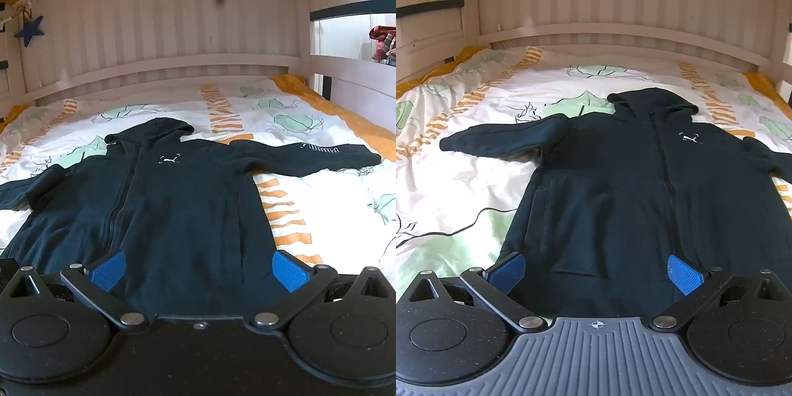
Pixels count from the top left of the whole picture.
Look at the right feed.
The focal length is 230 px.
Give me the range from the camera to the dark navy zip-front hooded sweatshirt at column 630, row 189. ~31.8 cm
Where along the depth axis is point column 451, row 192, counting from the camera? ~30.7 cm
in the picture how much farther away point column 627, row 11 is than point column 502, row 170 ~55.8 cm
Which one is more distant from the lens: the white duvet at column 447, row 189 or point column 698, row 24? point column 698, row 24
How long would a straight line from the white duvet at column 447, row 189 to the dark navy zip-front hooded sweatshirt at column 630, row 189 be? ~29.1 cm
